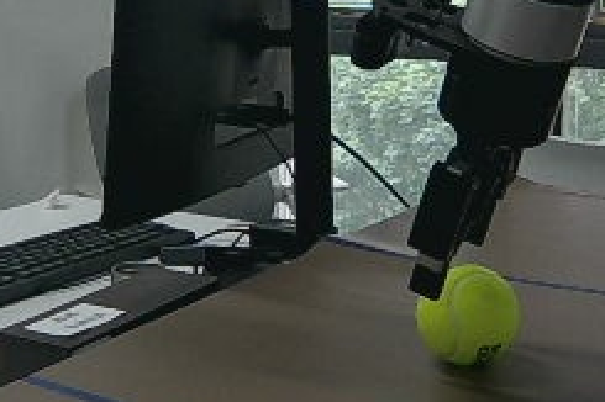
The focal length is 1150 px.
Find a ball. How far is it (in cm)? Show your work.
Position in the image: (467, 329)
Endpoints: (433, 352), (505, 280)
Apparent span = √((505 - 433)² + (352 - 280)²) = 102 px
Real span ≈ 6.8 cm
Distance from the camera = focal length × real span / apparent span = 1150 × 6.8 / 102 = 76.7 cm
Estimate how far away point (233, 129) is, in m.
1.196
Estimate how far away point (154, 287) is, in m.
1.079
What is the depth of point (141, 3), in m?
1.004
